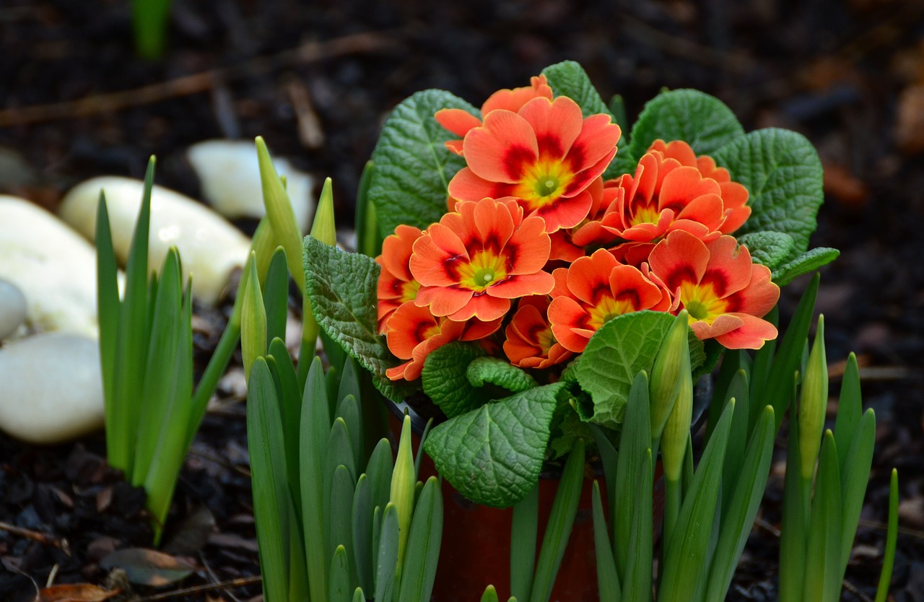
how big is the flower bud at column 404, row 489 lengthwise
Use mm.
It comes to about 40 millimetres.
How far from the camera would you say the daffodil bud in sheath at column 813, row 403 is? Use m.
0.390 metres or so.
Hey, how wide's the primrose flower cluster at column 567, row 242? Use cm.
Best guess: 9.7 centimetres.
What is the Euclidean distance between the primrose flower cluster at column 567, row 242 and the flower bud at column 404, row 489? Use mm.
I'd say 83 millimetres.
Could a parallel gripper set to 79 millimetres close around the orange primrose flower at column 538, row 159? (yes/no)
yes
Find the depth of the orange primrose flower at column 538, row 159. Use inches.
Approximately 16.2 inches.
